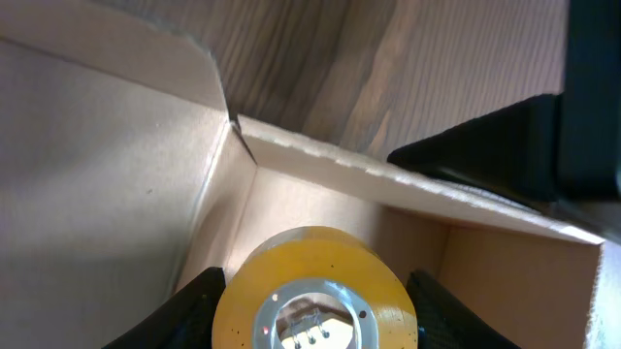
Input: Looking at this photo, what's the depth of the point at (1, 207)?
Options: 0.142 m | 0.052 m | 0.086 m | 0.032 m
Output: 0.086 m
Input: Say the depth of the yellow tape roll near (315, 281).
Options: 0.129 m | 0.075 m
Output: 0.075 m
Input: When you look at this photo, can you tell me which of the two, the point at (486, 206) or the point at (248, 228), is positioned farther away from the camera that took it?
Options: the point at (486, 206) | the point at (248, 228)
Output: the point at (248, 228)
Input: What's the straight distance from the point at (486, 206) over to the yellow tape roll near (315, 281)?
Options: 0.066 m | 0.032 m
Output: 0.066 m
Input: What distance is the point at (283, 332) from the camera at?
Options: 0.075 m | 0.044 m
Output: 0.075 m
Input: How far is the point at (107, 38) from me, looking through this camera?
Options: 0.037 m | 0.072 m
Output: 0.072 m
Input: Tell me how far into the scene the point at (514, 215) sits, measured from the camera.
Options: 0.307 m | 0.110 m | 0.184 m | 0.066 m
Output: 0.110 m
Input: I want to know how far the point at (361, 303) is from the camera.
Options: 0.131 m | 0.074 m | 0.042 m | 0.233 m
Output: 0.074 m
